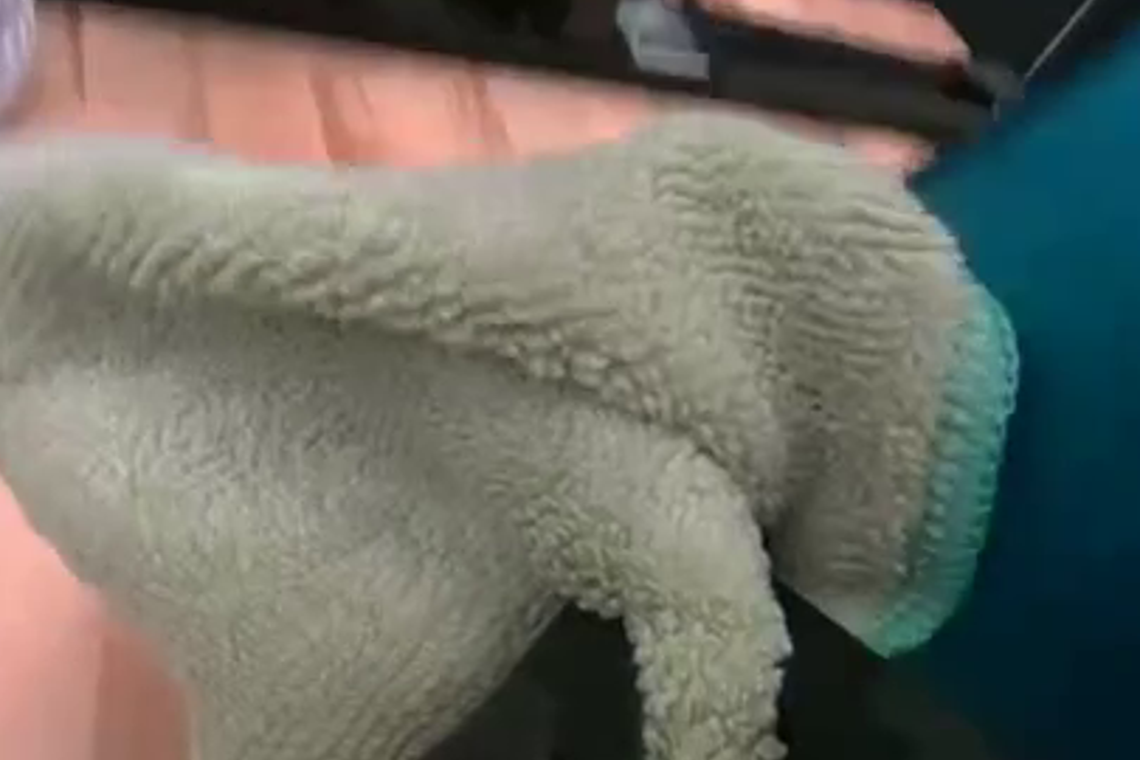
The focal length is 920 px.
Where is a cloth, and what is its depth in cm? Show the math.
Location: (384, 409)
Edge pixels: (57, 546), (983, 513)
Span in pixels = √((983 - 57)² + (546 - 513)²) = 927 px
Real span ≈ 10.3 cm
Distance from the camera = focal length · real span / span in pixels = 920 · 10.3 / 927 = 10.2 cm
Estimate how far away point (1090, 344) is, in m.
0.088
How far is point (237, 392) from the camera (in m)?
0.100
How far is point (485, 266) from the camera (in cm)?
8.8
